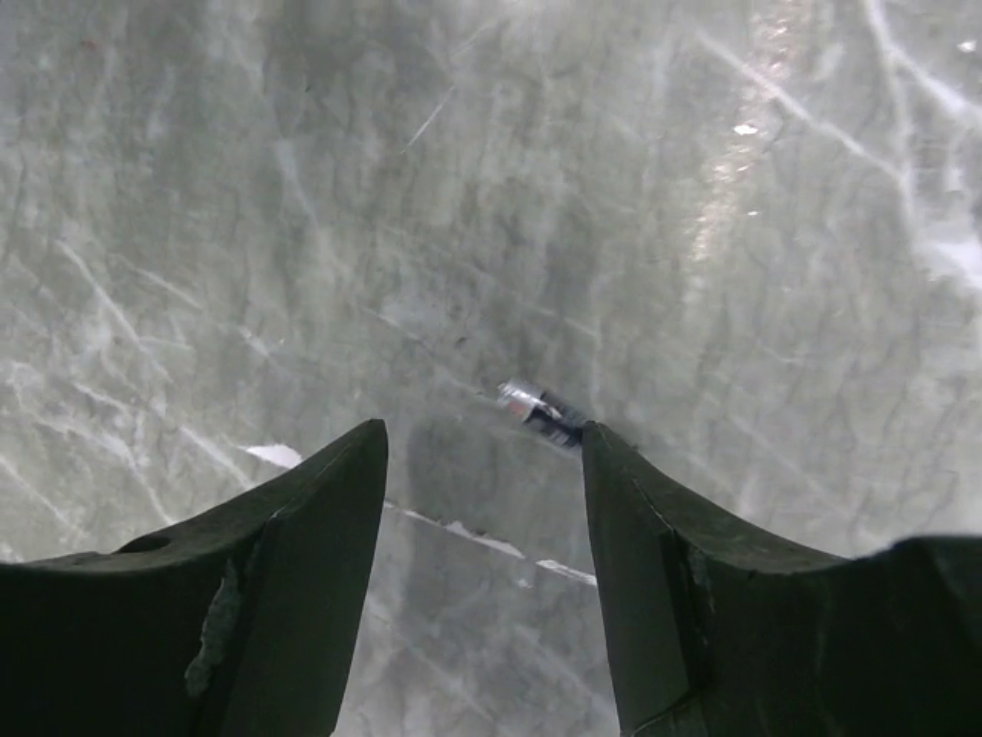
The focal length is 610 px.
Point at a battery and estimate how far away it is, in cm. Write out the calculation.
Pixel: (543, 413)
Edges: (531, 427), (553, 394)
Apparent size = √((553 - 531)² + (427 - 394)²) = 40 px
Physical size ≈ 1.1 cm
Depth = focal length × physical size / apparent size = 610 × 1.1 / 40 = 16.8 cm
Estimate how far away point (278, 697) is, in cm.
8.2
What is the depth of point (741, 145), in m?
0.145
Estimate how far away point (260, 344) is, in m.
0.173
